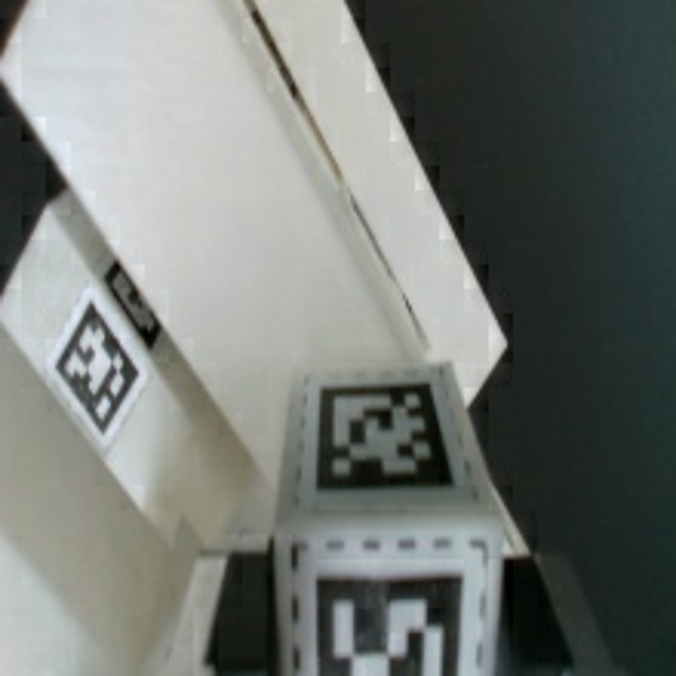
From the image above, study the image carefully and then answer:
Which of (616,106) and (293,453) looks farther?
(616,106)

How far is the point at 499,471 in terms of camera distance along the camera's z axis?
21.9 cm

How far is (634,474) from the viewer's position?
0.735 ft

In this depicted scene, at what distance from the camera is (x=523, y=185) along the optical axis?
0.644ft

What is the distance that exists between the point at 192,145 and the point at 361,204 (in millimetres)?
85

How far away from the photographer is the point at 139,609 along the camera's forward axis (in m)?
0.12

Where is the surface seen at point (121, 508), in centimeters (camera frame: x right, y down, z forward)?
(-5.6, 2.5, 12.8)

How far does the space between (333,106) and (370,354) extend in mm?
76

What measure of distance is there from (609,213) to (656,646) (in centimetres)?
13.4

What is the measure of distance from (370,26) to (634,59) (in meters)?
0.10

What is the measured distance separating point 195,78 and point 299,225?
2.3cm

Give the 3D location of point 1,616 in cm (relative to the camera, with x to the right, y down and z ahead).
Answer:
(-7.0, 3.2, 10.1)

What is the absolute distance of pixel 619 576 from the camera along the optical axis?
0.23 metres

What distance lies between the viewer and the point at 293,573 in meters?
0.07

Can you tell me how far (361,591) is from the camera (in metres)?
0.07

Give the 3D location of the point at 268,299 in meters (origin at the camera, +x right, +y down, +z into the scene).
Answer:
(-0.013, -0.004, 0.094)

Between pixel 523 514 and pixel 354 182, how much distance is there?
0.411ft

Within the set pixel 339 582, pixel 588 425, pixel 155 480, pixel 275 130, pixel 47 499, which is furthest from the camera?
pixel 588 425

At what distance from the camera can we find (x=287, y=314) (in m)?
0.10

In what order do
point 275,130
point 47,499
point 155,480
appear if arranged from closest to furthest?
point 275,130
point 47,499
point 155,480

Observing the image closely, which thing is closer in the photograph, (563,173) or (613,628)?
(563,173)

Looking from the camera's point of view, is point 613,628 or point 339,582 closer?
point 339,582

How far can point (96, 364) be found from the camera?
167 mm
